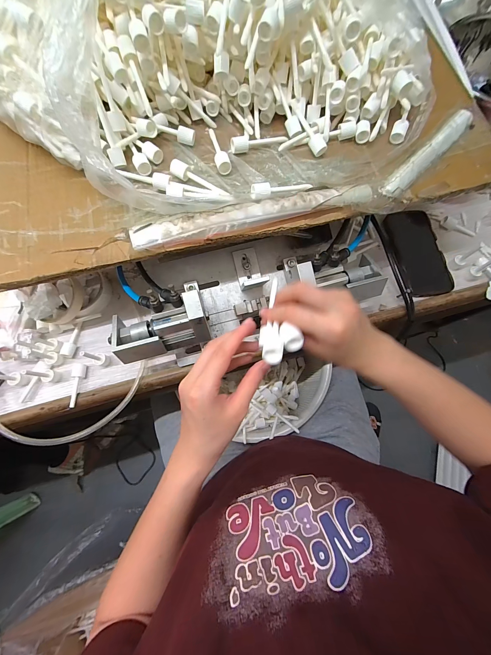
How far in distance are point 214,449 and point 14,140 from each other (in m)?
0.486

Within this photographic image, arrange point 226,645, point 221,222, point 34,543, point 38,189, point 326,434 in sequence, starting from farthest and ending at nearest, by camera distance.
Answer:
1. point 34,543
2. point 326,434
3. point 38,189
4. point 221,222
5. point 226,645

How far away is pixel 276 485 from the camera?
0.267 meters

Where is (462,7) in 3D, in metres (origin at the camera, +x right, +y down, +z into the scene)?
(0.522, -0.768, 0.631)

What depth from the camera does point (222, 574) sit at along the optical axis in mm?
197

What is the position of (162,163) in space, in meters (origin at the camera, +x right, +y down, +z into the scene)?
(-0.112, -0.222, 0.356)

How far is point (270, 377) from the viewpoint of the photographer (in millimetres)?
654

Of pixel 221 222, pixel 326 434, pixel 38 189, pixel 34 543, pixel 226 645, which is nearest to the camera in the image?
pixel 226 645

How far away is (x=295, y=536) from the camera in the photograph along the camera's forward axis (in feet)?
0.713

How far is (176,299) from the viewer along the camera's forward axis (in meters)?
0.340

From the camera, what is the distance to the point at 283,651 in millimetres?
152

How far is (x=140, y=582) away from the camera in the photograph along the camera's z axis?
0.825 ft

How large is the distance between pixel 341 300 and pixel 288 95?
12.90 inches

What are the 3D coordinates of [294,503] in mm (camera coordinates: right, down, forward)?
(45, 161, 241)

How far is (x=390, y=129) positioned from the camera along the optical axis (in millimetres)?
362

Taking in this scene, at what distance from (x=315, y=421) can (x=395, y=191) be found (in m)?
0.432

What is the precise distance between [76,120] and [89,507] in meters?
1.186

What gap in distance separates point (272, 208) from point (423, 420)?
29.4 cm

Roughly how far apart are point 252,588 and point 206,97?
1.747ft

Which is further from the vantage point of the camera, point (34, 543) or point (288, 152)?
point (34, 543)

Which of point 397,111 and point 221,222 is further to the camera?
point 397,111

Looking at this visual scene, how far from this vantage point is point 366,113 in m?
0.356

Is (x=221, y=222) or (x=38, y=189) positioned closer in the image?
(x=221, y=222)
